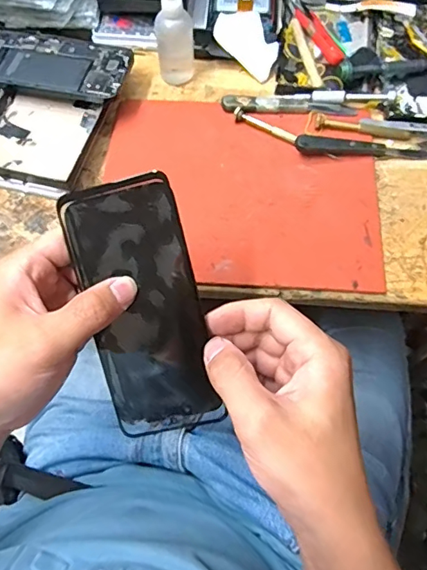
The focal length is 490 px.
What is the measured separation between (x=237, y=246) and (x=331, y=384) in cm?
19.5

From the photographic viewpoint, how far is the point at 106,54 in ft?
1.575

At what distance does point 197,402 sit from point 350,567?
12.1cm

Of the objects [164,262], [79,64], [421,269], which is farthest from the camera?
[79,64]

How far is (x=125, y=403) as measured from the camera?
0.314 metres

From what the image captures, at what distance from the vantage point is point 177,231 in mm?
290

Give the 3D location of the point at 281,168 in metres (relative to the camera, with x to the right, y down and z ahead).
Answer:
(0.064, -0.109, 0.457)

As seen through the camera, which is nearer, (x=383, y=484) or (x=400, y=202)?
(x=400, y=202)

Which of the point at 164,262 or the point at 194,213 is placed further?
the point at 194,213

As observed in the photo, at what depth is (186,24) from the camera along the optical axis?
0.460 meters

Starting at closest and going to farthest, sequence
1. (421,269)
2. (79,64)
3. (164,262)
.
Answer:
1. (164,262)
2. (421,269)
3. (79,64)

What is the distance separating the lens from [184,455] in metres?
0.464

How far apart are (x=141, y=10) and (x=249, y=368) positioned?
1.433 feet

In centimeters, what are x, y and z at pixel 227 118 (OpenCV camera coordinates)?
(1.4, -16.5, 48.1)

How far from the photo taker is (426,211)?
43.8cm

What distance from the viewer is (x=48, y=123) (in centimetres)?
47.2

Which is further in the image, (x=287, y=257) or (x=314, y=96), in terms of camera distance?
(x=314, y=96)

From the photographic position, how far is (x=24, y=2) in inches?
18.96

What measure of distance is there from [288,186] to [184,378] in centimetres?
22.1

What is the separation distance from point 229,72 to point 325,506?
0.429 meters

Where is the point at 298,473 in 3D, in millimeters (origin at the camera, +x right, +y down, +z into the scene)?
(42, 92, 242)

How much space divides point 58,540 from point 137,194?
0.773 ft

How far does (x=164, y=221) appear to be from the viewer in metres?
0.290
